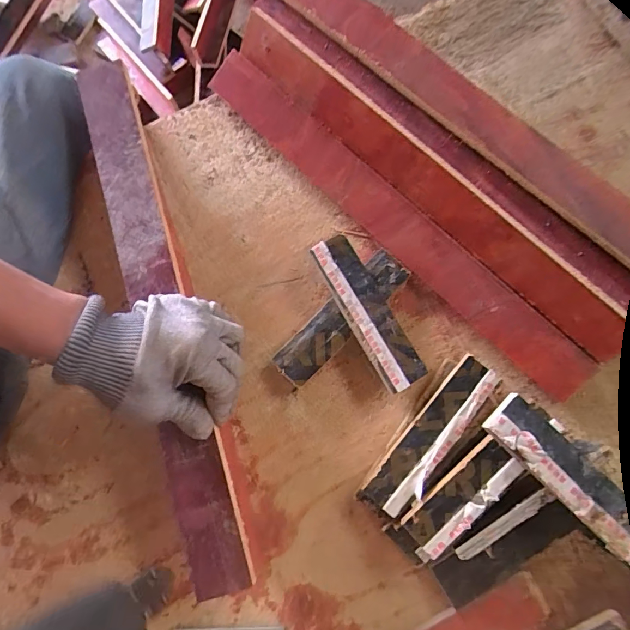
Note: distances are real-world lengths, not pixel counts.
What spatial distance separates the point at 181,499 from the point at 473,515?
0.826 feet

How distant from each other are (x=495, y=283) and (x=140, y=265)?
34.0 centimetres

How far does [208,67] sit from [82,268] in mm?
875

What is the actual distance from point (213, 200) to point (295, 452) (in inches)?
11.17

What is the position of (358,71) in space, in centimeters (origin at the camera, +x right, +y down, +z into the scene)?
(4.5, -25.3, 44.3)

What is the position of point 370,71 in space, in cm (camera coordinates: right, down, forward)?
(5.7, -24.9, 43.7)

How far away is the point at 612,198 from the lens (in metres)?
0.38

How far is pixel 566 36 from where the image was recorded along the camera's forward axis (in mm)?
499

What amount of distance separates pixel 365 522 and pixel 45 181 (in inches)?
18.23

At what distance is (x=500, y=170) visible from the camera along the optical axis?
0.41m

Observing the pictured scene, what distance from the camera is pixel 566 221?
404 mm

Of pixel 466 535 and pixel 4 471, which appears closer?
pixel 466 535

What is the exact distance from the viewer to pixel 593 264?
398mm

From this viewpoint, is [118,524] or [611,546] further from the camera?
[118,524]

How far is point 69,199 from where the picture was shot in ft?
1.51

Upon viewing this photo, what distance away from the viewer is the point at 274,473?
16.54 inches

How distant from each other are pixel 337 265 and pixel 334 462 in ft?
0.64

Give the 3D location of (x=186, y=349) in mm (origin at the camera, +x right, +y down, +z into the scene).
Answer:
(-95, 25, 317)

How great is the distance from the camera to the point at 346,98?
435mm

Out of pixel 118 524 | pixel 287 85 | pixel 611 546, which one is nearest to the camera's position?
pixel 611 546

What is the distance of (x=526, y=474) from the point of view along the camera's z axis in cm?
37.3

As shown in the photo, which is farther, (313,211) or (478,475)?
(313,211)

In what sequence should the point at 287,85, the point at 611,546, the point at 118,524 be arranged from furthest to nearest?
the point at 287,85, the point at 118,524, the point at 611,546
